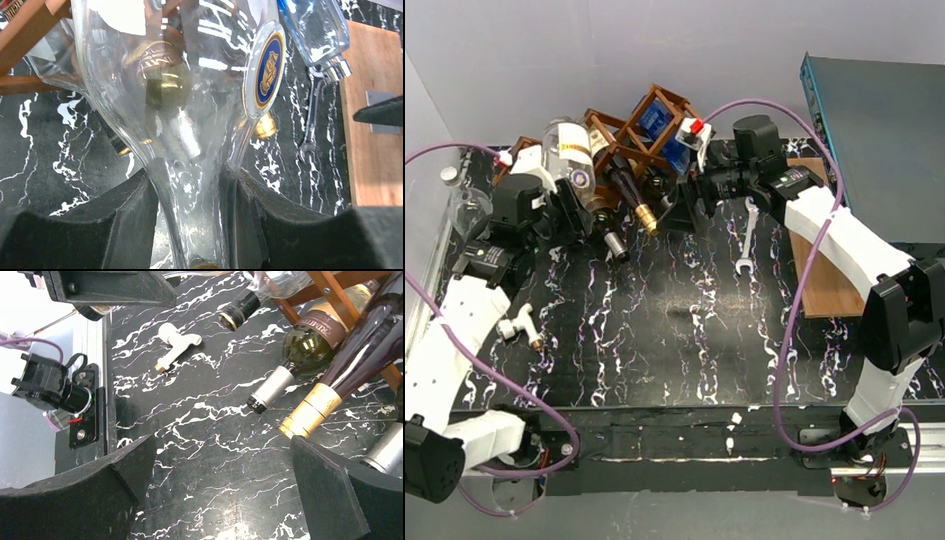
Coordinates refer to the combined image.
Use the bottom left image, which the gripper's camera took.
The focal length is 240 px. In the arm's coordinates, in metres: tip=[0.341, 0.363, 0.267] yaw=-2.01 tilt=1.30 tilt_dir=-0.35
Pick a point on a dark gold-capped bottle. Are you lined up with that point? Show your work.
Dark gold-capped bottle: at (369, 349)
Spot straight below the gripper: (269, 482)
Gap right in the image ~ 0.121 m
Gap up in the image ~ 0.099 m
Image right, in the arm's axes = (cos(yaw), sin(yaw)) = (cos(-2.01), sin(-2.01)) = (-0.425, -0.905)
Image up, in the arm's axes = (-sin(yaw), cos(yaw)) = (0.905, -0.425)
Move = gap right * image right + gap up * image up = 0.121 * (-0.425, -0.905) + 0.099 * (0.905, -0.425) = (0.038, -0.152) m
Target = tip + move = (0.341, 0.363) + (0.038, -0.152) = (0.379, 0.211) m
Distance to move = sqrt(0.038**2 + (-0.152)**2) = 0.157 m
Lined up (within 0.02 m)? 0.157 >= 0.02, so no
